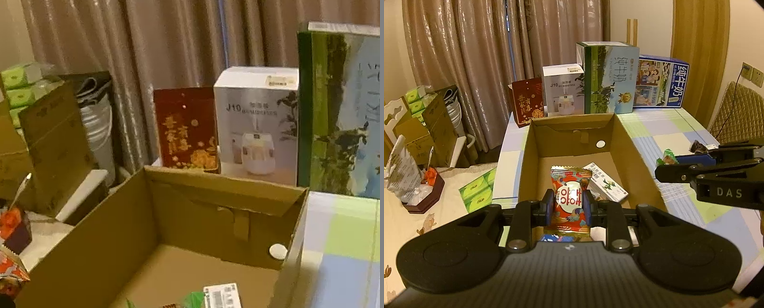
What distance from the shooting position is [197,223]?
0.472 m

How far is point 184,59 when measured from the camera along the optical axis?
1608 mm

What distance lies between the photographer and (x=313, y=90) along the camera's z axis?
53.0 cm

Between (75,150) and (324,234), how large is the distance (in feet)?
3.606

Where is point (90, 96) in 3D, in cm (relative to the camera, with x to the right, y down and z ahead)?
(-40.2, -25.1, 148.1)

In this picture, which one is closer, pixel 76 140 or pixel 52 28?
pixel 76 140

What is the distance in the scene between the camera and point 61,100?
1.306 metres

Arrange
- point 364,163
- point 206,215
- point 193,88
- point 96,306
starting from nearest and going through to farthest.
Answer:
point 96,306
point 206,215
point 364,163
point 193,88

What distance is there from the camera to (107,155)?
66.63 inches

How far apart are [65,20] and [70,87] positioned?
0.565m

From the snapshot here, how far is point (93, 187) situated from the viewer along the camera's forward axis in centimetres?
140.3

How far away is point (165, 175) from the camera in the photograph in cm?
46.2

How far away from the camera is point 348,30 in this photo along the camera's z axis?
49.4cm

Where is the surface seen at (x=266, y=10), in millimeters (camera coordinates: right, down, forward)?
(303, -584, 1370)

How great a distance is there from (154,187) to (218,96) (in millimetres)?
201

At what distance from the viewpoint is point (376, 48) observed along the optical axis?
1.522 ft

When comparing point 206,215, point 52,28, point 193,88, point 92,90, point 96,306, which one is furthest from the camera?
point 52,28

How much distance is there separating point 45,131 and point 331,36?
0.993m

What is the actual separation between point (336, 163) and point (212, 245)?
0.833 ft

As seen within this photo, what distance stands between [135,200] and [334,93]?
330mm

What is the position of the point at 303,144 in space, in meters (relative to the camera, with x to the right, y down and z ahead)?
(0.181, -0.020, 0.578)

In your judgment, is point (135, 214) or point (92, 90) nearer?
point (135, 214)

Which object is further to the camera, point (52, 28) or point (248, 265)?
point (52, 28)
